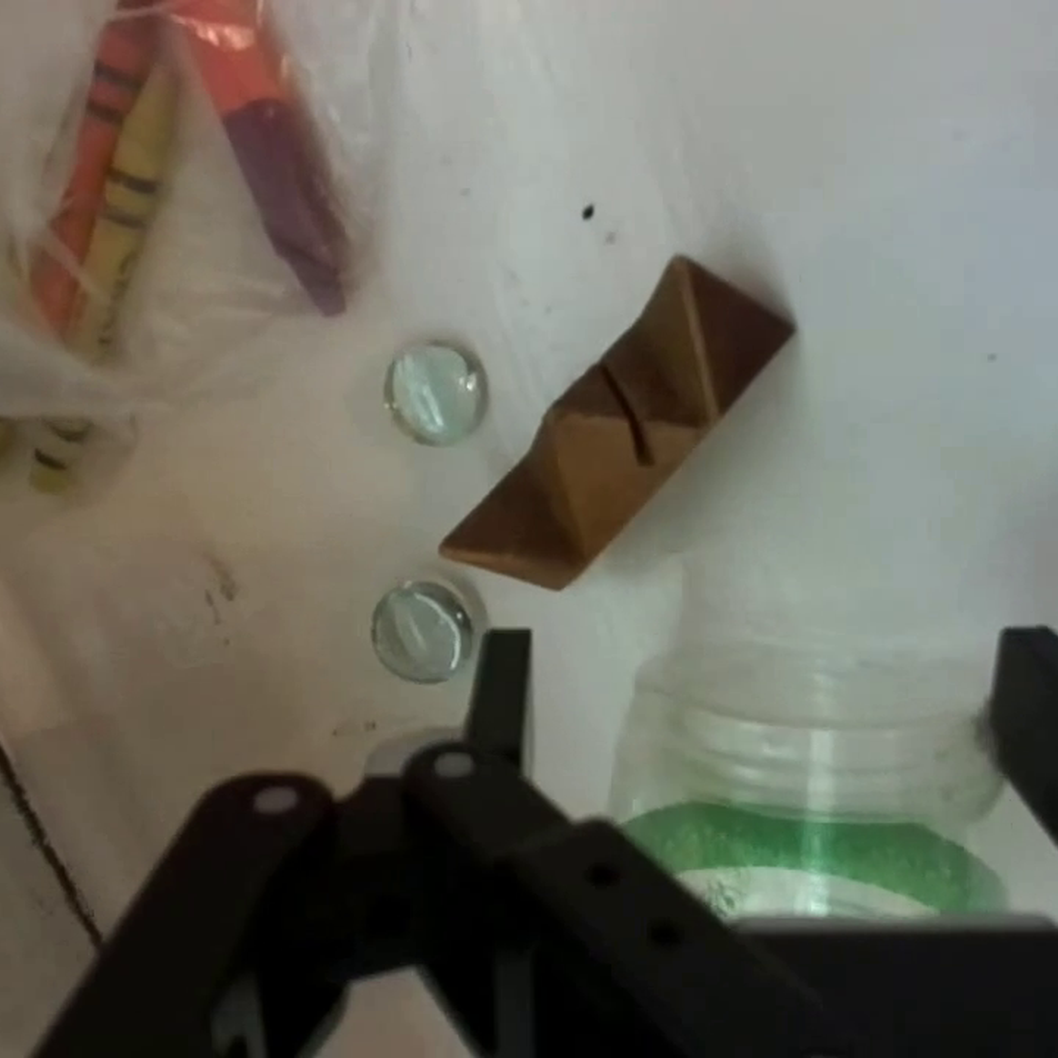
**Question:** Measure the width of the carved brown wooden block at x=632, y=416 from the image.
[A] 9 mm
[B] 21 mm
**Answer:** [B] 21 mm

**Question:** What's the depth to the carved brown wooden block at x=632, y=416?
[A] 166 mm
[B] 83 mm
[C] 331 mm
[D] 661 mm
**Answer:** [A] 166 mm

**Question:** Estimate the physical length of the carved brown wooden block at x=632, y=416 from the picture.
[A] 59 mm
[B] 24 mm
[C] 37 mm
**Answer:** [A] 59 mm

